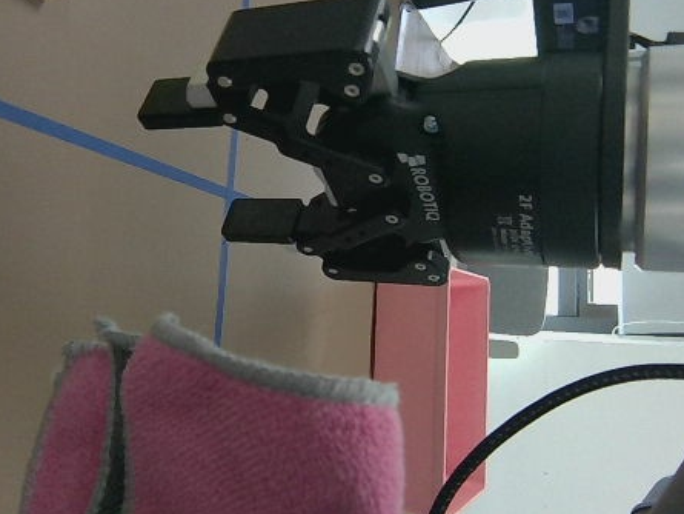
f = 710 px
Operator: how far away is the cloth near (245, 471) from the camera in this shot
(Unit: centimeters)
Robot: 13.4 cm.
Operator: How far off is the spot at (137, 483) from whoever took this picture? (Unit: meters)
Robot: 0.144 m.
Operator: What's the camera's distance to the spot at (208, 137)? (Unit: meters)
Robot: 0.595 m.
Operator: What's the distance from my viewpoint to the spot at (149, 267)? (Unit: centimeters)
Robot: 52.6 cm.
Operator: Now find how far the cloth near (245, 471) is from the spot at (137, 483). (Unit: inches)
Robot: 1.0 in.
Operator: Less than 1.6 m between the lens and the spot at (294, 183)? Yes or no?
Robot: Yes.
